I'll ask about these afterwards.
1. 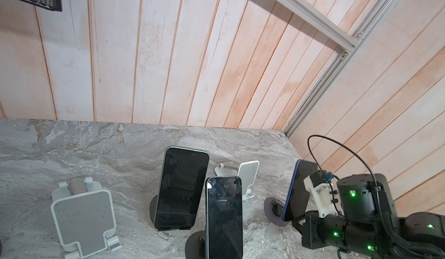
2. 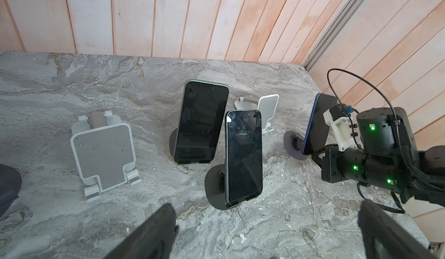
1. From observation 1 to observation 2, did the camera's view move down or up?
down
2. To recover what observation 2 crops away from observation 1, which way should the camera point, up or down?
up
